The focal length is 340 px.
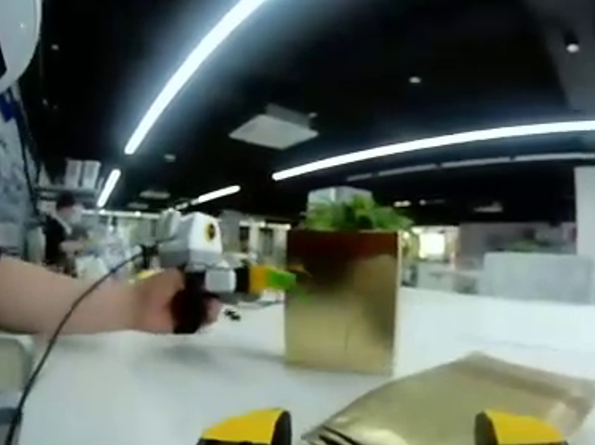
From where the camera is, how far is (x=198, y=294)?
375 millimetres

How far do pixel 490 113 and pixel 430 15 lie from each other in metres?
1.843

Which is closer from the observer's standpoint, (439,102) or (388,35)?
(388,35)

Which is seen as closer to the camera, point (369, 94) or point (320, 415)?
point (320, 415)

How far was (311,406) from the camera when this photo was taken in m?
0.245

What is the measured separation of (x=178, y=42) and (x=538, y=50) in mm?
3405

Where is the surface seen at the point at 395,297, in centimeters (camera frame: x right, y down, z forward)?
(9.6, 7.5, 31.9)

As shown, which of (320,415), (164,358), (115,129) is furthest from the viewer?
(115,129)

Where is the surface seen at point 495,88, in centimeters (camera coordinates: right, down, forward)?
(203.6, -155.1, 300.9)

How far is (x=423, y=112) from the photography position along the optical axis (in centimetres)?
385.3

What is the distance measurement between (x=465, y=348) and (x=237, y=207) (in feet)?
18.349

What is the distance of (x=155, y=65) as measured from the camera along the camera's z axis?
129.46 inches

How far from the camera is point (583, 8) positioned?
1.525m

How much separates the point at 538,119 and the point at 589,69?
124.1 cm

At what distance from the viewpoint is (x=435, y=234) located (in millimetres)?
4826

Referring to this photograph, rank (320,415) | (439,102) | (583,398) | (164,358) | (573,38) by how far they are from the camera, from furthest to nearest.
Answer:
(439,102), (573,38), (164,358), (320,415), (583,398)

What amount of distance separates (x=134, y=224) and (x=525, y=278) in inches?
242.25

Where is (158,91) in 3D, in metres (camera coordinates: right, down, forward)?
(-1.831, -1.661, 3.801)

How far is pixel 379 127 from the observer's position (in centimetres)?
443.6

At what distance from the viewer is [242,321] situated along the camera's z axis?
22.85 inches

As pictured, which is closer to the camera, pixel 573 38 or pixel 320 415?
pixel 320 415

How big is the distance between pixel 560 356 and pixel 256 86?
3953mm

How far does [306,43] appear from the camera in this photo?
2944mm
